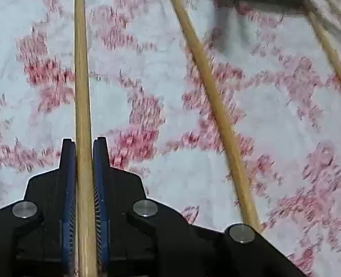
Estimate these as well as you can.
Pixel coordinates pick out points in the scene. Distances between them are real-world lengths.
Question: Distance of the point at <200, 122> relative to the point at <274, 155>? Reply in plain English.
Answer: The direct distance between the point at <274, 155> and the point at <200, 122> works out to 1.9 inches.

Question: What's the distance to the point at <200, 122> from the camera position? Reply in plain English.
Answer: The picture puts the point at <200, 122> at a depth of 6.6 inches.

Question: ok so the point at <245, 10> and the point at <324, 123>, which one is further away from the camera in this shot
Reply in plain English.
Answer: Between the point at <245, 10> and the point at <324, 123>, the object deeper in the scene is the point at <245, 10>.

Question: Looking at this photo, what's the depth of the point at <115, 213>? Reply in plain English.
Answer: Seen from the camera, the point at <115, 213> lies at a depth of 3.3 inches.

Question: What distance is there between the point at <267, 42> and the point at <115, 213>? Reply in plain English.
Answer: The distance from the point at <267, 42> to the point at <115, 213> is 7.5 inches.

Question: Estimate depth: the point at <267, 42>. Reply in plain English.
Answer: The z-distance from the camera to the point at <267, 42> is 8.9 inches.

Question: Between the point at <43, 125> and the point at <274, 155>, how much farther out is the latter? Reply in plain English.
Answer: In this image, the point at <274, 155> is behind the point at <43, 125> by roughly 1.4 inches.

